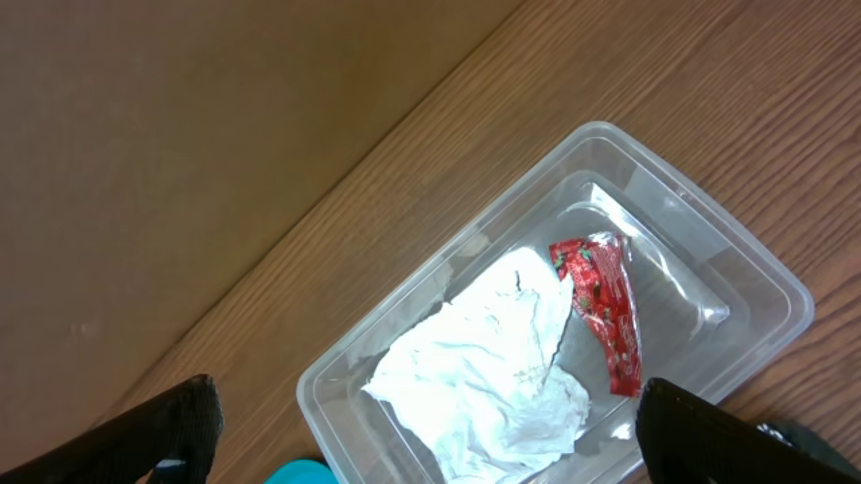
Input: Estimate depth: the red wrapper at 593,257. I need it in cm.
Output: 36.9 cm
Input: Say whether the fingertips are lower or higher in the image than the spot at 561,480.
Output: higher
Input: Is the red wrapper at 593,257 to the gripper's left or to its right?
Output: right
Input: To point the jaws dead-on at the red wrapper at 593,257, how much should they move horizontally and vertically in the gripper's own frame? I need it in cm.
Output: 13.9 cm to the right and 9.6 cm down
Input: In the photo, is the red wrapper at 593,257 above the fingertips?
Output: yes
